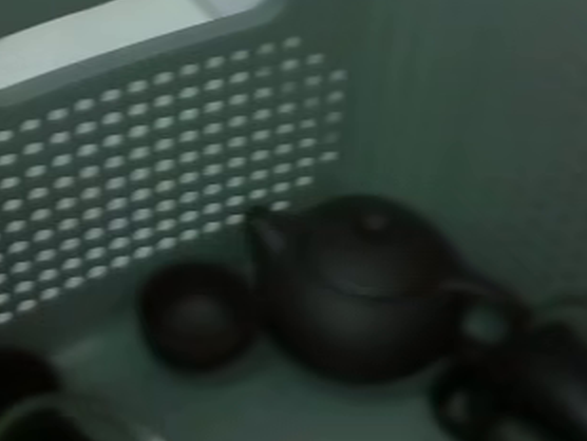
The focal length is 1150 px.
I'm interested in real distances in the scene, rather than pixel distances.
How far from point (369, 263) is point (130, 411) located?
0.11 metres

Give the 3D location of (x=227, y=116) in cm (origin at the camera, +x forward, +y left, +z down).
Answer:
(42.7, 2.5, -3.9)

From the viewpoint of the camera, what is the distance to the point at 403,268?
0.43 metres

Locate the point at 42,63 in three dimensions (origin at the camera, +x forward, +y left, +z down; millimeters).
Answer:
(584, 129, -81)

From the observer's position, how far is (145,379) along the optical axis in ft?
1.47

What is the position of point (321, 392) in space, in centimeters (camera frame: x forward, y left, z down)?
(45.1, -1.1, 6.6)

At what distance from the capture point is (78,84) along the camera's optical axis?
381mm

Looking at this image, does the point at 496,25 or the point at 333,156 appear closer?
the point at 496,25

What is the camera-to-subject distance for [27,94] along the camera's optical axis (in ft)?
1.22

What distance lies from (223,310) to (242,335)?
0.040ft

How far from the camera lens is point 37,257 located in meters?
0.42

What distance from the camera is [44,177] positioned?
0.40 meters

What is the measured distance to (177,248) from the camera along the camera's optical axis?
1.506ft

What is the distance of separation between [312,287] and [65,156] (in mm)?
103

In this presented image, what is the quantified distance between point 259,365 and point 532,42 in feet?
0.53

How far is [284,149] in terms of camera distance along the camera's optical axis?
0.45 metres

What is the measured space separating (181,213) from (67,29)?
20.0 cm

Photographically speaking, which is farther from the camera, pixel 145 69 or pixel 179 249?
pixel 179 249

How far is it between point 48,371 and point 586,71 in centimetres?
21.5

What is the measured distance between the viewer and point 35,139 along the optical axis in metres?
0.38
